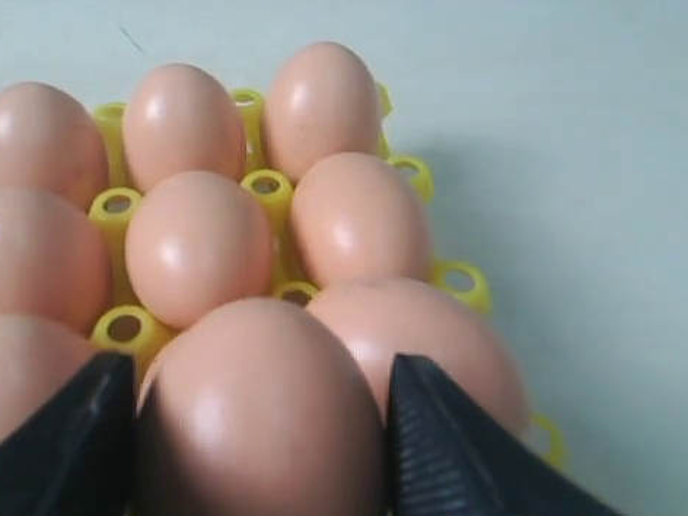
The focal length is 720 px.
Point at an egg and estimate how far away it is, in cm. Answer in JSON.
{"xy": [260, 465], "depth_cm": 9.7}
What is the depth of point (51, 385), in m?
0.16
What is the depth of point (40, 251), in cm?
19.2
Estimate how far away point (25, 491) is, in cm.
7.5
